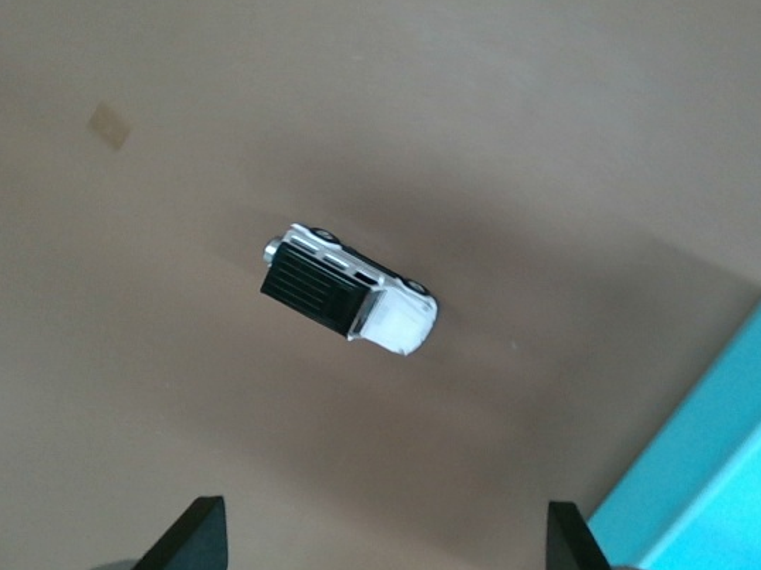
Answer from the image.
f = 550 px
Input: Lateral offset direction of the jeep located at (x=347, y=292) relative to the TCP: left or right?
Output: Left.
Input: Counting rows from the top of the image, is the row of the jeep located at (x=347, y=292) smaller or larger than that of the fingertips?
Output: Smaller.
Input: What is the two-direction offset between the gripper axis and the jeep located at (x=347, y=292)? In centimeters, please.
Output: 4.1 centimeters to the left, then 5.1 centimeters up.
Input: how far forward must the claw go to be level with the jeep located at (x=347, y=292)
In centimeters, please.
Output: 20.9 centimeters.
